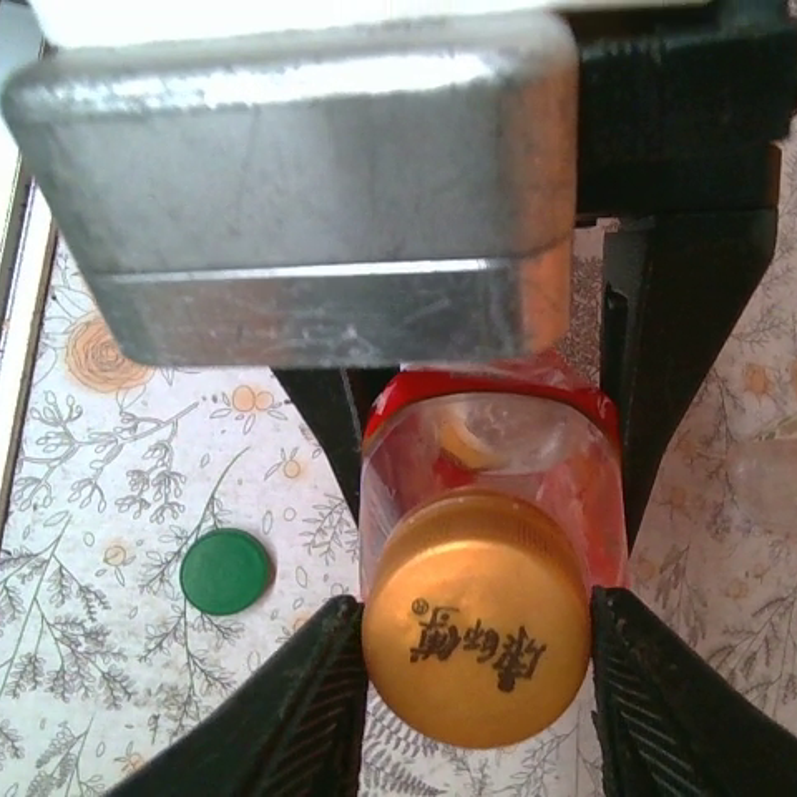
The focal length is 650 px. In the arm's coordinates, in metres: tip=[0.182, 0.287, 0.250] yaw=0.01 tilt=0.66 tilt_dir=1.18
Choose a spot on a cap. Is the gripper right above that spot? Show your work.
Cap: at (475, 615)
Spot straight below the gripper: (479, 621)
Offset right in the picture ≈ -0.005 m
Offset up in the picture ≈ 0.004 m
Picture right, in the arm's axes = (cos(yaw), sin(yaw)) = (cos(0.01), sin(0.01)) = (1.000, 0.010)
Picture up, in the arm's axes = (-sin(yaw), cos(yaw)) = (-0.010, 1.000)
Move = offset right × picture right + offset up × picture up = -0.005 × (1.000, 0.010) + 0.004 × (-0.010, 1.000) = (-0.005, 0.004) m
Goal = tip + move = (0.182, 0.287) + (-0.005, 0.004) = (0.177, 0.291) m
Length of the move = √((-0.005)² + 0.004²) = 0.006 m
Lined up (within 0.02 m)? 0.006 < 0.02, so yes
